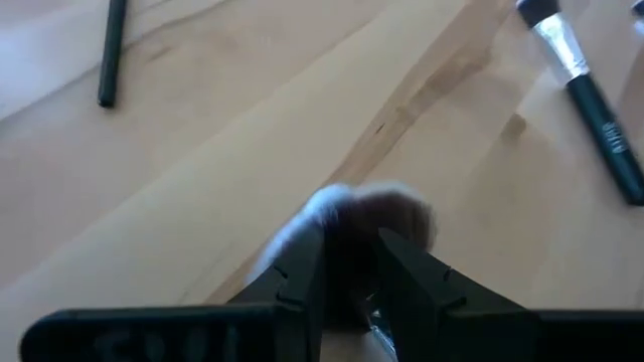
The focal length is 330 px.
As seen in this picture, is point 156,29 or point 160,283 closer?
point 160,283

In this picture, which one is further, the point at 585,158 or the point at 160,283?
the point at 585,158

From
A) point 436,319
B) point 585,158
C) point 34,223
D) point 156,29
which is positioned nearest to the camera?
point 436,319

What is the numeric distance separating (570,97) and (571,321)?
7.64 inches

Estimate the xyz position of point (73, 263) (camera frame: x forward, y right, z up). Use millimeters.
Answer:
(100, -78, -25)

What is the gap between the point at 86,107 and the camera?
0.400 ft

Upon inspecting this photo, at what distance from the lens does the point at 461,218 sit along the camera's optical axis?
0.443 ft

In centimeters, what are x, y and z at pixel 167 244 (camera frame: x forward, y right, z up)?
(10.8, -5.2, -2.0)

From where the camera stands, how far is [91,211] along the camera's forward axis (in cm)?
10.7

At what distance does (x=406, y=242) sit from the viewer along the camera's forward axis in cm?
9.2

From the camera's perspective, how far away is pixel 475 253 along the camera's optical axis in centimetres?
12.9

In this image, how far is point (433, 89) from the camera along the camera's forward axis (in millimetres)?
163

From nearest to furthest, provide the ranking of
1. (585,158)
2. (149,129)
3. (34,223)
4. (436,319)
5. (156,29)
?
1. (436,319)
2. (34,223)
3. (149,129)
4. (156,29)
5. (585,158)

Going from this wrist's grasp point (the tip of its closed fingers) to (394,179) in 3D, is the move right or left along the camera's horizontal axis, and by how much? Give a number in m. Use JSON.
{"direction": "right", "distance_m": 0.019}

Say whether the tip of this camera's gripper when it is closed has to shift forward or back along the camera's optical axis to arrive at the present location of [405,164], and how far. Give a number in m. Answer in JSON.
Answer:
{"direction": "forward", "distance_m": 0.031}

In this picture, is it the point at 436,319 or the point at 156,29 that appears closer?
the point at 436,319

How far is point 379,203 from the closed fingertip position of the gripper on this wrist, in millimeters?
20

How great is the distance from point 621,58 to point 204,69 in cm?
25.5

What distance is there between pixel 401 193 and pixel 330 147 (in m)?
0.04

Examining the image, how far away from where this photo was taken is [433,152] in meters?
0.15

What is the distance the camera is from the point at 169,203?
11.4cm

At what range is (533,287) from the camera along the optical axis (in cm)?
12.8

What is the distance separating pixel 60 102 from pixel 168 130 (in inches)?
1.57

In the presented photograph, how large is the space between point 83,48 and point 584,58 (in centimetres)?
27.0

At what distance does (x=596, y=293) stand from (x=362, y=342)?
103 mm

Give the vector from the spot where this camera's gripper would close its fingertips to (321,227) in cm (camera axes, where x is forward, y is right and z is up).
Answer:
(-0.5, -1.1, 0.5)

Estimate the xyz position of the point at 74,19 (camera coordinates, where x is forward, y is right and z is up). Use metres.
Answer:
(0.137, -0.106, 0.070)
